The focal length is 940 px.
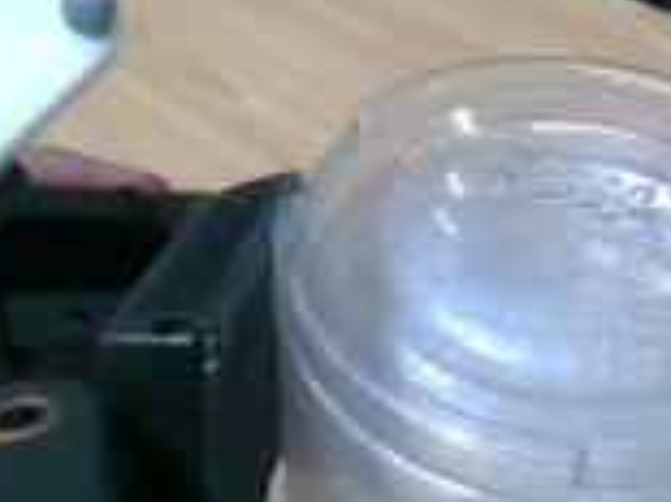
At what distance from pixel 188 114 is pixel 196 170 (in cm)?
4.0

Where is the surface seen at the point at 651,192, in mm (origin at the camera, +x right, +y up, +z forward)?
(31, 6, 89)

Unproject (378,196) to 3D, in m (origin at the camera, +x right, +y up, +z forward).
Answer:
(0.004, 0.005, 0.091)

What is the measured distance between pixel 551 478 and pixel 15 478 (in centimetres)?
3.9

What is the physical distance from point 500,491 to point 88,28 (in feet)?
0.245

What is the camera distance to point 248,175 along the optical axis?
0.379 meters

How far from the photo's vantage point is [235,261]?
86 millimetres

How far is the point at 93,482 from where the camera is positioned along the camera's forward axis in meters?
0.066

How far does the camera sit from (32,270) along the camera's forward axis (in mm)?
161

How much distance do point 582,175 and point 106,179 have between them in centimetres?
11.0

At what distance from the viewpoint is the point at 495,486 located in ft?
0.241

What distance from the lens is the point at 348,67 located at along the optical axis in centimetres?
43.3

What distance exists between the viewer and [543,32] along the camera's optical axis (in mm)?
446

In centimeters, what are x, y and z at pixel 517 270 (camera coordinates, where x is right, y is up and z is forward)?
(1.7, -0.2, 8.5)

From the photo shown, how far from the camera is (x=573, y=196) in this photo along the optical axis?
0.090 m

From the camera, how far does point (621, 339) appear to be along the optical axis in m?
0.079
